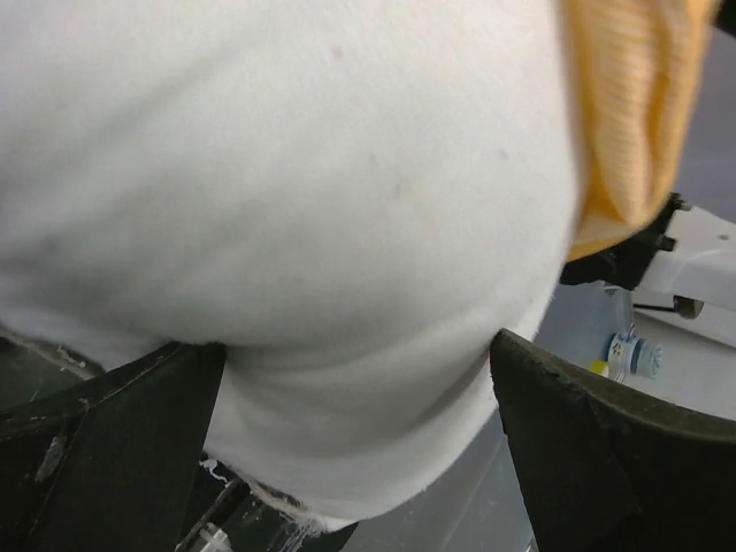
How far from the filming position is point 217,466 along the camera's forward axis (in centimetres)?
28.1

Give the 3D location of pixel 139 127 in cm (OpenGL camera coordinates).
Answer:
(-4.3, 3.0, -8.7)

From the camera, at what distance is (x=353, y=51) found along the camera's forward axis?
0.312 ft

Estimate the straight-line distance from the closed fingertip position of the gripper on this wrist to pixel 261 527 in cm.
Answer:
23.5

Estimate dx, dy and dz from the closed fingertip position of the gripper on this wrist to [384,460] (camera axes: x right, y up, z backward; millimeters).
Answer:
(10, -43, -5)

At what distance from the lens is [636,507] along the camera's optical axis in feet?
0.23

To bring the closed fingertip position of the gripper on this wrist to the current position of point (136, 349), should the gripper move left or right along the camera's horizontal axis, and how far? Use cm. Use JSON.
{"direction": "left", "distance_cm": 6.0}

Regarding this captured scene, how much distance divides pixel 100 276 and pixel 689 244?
0.40m

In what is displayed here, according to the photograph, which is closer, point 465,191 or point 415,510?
point 465,191

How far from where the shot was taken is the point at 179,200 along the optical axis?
0.308ft

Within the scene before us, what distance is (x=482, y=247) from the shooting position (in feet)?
0.39

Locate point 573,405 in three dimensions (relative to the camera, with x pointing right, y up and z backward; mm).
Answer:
(43, -25, -89)

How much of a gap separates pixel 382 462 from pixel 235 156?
0.371 feet

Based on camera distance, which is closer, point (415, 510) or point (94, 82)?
point (94, 82)

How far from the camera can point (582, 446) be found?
8.6 cm

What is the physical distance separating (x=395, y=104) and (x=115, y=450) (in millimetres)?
92

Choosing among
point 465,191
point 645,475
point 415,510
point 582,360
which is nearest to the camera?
point 645,475

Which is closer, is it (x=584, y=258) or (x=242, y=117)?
(x=242, y=117)

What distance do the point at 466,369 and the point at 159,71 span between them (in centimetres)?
10.9

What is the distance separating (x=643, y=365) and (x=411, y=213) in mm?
821

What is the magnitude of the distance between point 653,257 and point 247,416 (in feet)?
1.15

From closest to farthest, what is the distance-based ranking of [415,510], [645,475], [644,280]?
[645,475]
[644,280]
[415,510]

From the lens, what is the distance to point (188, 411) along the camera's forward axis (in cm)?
12.0

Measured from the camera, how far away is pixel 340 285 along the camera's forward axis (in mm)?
109

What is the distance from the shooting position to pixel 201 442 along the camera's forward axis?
130 millimetres

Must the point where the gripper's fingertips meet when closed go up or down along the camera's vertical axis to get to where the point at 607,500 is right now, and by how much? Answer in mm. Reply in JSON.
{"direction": "down", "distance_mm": 20}

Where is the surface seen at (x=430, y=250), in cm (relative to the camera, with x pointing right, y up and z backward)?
(1.8, 0.7, -11.3)
